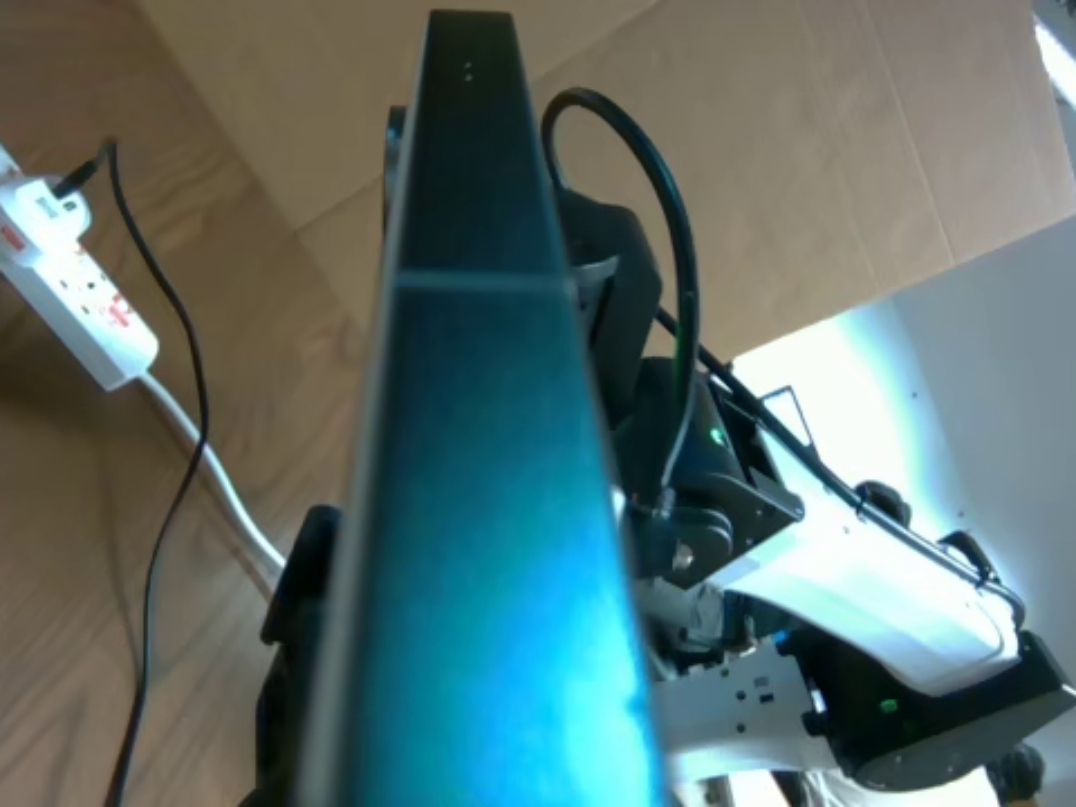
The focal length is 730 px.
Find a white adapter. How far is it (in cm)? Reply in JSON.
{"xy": [25, 225], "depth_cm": 46.7}
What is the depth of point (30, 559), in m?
0.43
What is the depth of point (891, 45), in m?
0.71
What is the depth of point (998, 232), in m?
0.76
